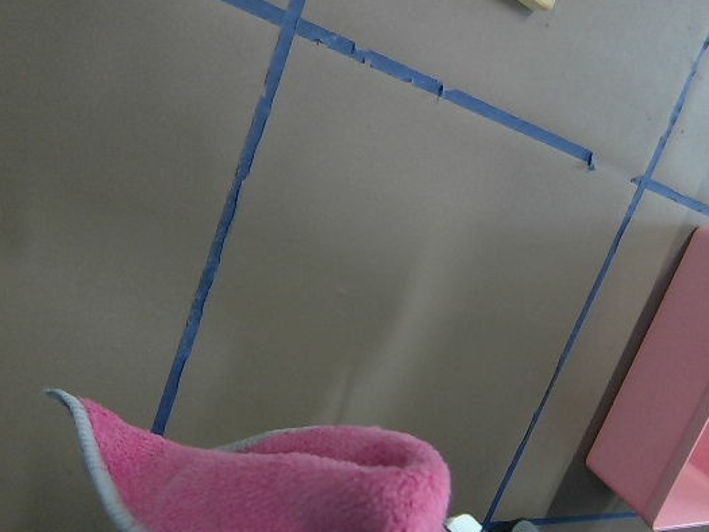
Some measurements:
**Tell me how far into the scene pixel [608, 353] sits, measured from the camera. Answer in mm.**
680 millimetres

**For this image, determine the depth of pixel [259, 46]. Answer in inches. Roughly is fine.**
15 inches

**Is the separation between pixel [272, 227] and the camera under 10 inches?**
No

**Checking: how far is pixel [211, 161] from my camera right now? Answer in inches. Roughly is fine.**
15 inches

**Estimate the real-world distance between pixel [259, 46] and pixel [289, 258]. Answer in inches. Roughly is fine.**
6 inches

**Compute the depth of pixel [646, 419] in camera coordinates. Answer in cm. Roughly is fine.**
68 centimetres

